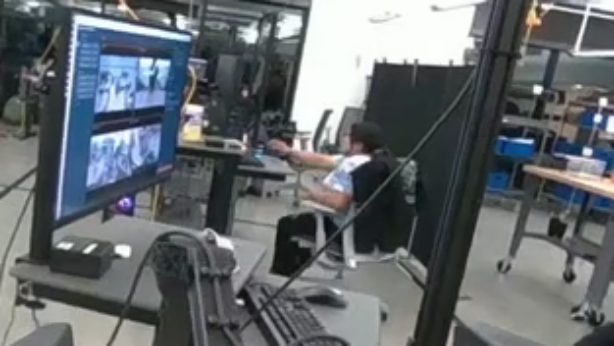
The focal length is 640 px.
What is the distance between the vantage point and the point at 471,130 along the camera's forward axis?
83.8 cm

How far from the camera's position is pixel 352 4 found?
569.3 centimetres

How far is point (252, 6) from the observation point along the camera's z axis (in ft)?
18.508

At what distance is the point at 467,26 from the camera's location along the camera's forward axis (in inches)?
230.52

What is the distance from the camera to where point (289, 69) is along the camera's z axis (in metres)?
5.677

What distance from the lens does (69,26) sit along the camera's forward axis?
3.664 ft

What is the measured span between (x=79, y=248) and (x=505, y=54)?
2.926 ft

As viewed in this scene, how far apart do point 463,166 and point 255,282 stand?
0.831m

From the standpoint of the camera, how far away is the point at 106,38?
1256 millimetres

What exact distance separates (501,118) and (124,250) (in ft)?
2.979

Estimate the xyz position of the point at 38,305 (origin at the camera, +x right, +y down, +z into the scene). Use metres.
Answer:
(-0.582, 0.286, 1.288)

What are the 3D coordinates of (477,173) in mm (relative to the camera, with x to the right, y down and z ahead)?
(206, 4, 838)

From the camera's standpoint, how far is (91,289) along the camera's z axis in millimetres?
1220

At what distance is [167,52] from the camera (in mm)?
1616

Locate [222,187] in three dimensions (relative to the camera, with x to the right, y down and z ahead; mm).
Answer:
(-493, 86, 3637)
